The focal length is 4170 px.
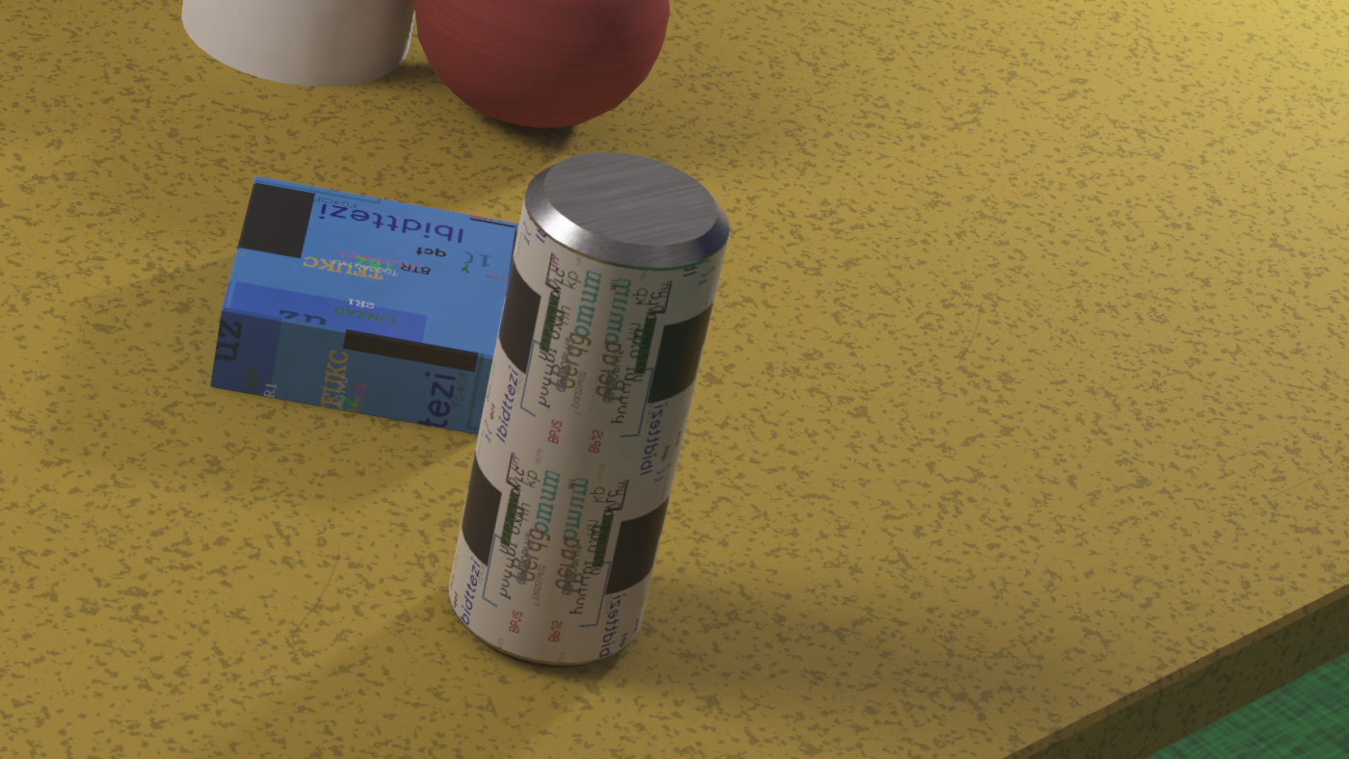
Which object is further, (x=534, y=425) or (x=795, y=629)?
(x=795, y=629)

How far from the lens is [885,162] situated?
4.531ft

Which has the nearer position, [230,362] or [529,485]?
[529,485]

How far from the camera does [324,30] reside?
4.401 ft

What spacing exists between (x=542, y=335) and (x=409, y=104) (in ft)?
1.016

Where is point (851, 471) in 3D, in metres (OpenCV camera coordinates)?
(0.052, 0.027, 1.221)

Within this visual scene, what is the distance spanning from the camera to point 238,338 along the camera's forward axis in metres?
1.186

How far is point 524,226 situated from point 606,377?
0.143 feet

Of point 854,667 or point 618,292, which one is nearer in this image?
point 618,292

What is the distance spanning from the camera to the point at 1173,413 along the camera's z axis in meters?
1.282

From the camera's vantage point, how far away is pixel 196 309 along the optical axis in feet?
4.030

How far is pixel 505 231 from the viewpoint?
124.5 cm

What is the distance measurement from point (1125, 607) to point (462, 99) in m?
0.294

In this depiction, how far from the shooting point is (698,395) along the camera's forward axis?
1.240 meters

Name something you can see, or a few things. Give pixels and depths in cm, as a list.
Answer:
- can (586, 406): 106.4 cm

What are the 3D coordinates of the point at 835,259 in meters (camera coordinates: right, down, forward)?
(0.051, -0.038, 1.322)

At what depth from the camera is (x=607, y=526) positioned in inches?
42.76

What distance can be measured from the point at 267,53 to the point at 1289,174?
353 mm
